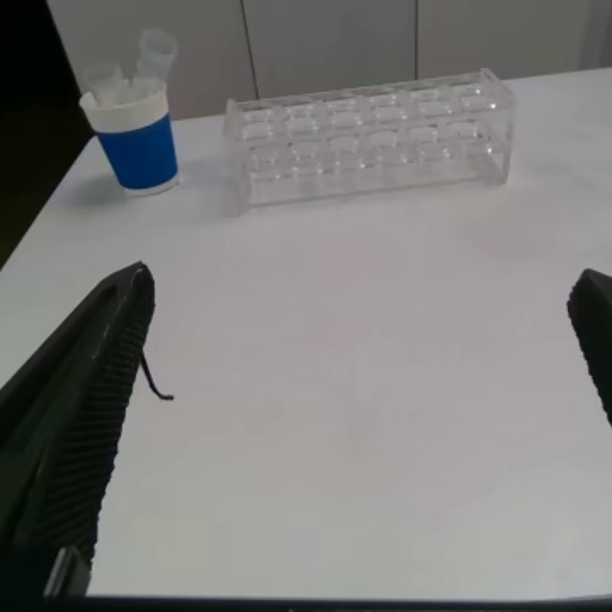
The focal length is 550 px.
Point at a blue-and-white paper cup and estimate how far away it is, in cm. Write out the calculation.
Pixel: (133, 126)
Endpoints: (124, 103), (138, 194)
Size in pixels = √((138 − 124)² + (194 − 103)²) = 92 px
Actual size ≈ 8.5 cm
Depth = focal length × actual size / size in pixels = 550 × 8.5 / 92 = 50.8 cm
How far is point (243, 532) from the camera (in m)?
0.261
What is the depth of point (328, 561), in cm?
24.6
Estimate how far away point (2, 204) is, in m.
2.289
